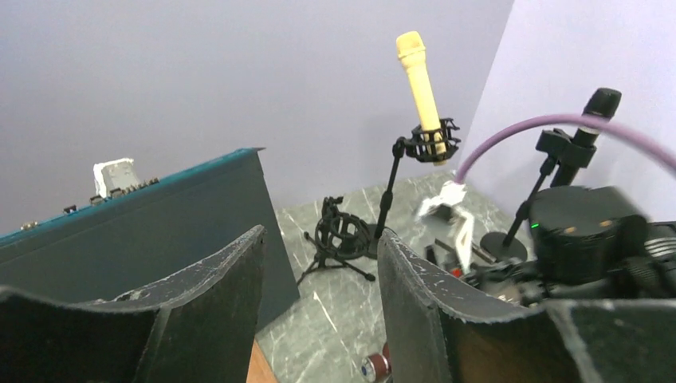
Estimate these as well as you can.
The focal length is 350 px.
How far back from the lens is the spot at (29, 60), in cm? 51.7 cm
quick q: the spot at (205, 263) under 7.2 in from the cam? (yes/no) yes
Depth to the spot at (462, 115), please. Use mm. 1019 mm
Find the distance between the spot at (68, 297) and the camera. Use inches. 15.5 in
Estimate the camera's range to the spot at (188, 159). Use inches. 28.3 in
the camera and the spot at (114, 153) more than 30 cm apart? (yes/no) yes
